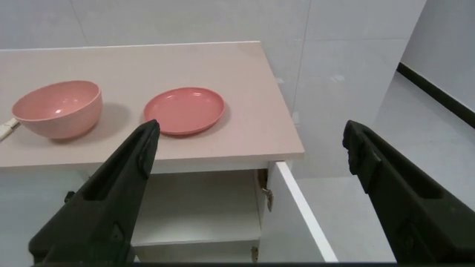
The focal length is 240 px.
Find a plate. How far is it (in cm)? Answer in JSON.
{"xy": [187, 108], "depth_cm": 53.3}
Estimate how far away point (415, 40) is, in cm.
173.7
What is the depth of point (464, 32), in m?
1.379
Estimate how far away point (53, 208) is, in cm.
50.1
